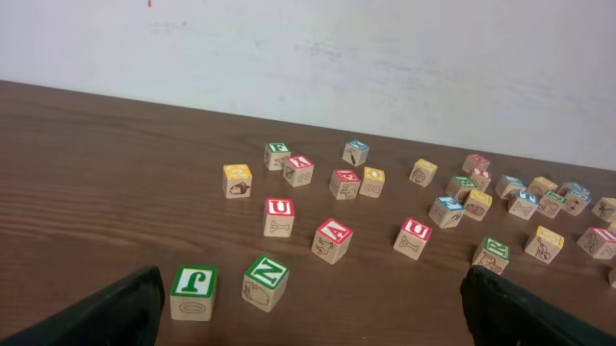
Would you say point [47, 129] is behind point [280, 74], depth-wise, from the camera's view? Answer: no
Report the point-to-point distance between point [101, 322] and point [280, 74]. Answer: about 21.4 inches
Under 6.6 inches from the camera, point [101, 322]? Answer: yes
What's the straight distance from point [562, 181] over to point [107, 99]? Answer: about 35.2 inches
